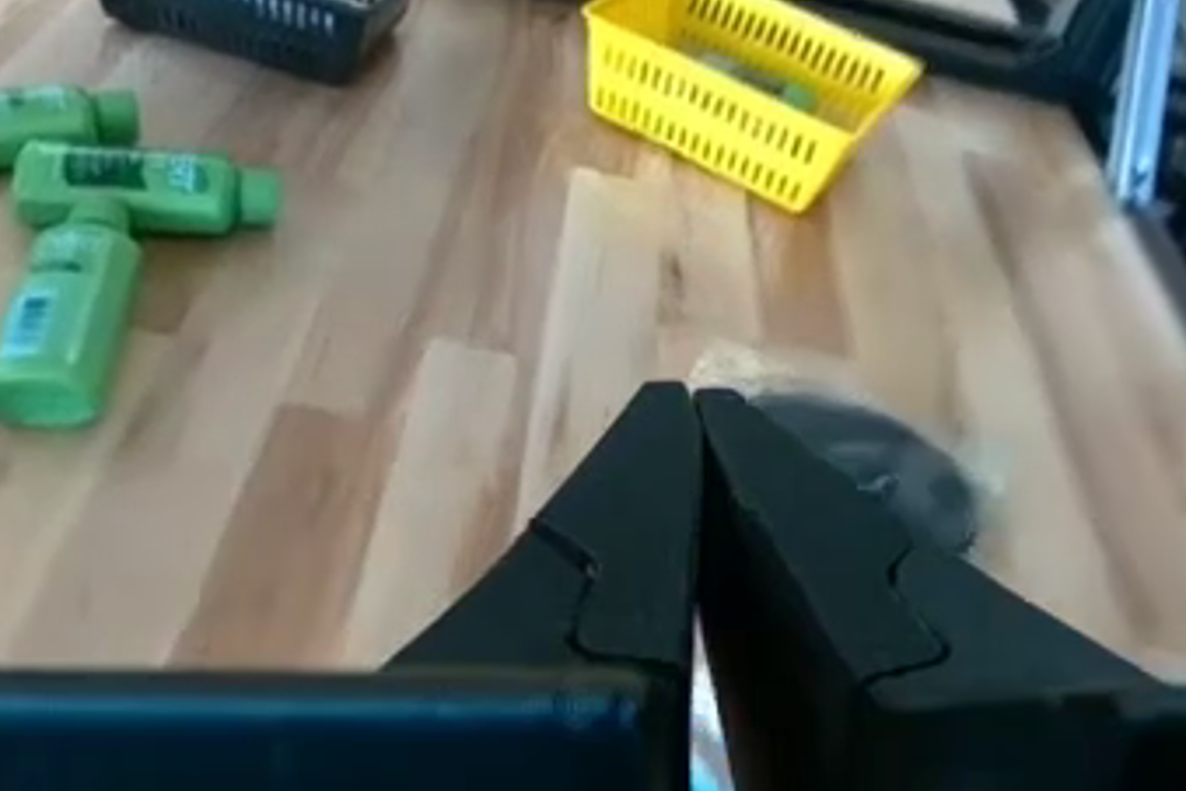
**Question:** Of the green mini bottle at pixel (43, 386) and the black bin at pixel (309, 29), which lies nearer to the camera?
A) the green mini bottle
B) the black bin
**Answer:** A

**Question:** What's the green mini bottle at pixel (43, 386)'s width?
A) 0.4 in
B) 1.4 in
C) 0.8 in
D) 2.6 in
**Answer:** B

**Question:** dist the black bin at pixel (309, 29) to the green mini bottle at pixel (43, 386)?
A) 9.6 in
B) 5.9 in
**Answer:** A

